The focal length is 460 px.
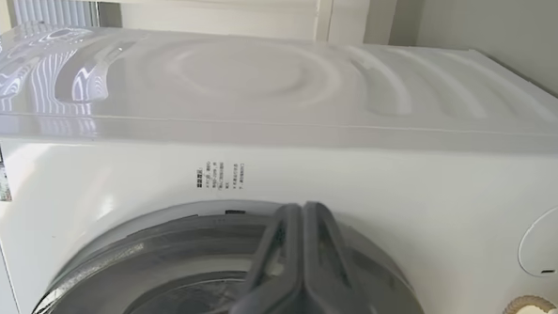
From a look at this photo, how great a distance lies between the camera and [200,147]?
41.0cm

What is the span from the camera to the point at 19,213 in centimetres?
43.4

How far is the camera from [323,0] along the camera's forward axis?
110.8 cm

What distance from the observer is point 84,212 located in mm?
432
